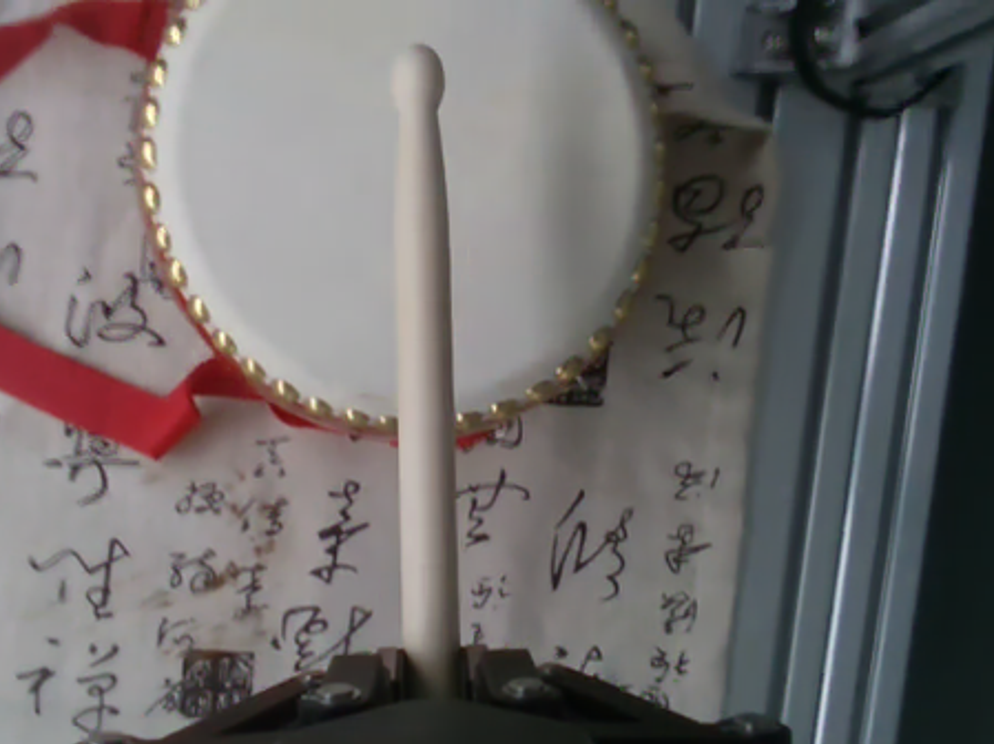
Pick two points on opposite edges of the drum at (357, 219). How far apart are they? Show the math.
Actual span ≈ 15.8 cm
Edge pixels: (149, 219), (656, 219)
Apparent span = 656 − 149 = 507 px
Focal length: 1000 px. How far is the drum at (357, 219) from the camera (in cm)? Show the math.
Distance = focal length × actual span ÷ apparent span = 1000 × 15.8 ÷ 507 = 31.2 cm
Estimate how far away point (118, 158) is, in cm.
40.9
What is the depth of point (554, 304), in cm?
31.5
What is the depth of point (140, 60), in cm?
40.7
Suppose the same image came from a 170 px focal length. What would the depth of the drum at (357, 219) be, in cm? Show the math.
Distance = focal length × actual span ÷ apparent span = 170 × 15.8 ÷ 507 = 5.3 cm
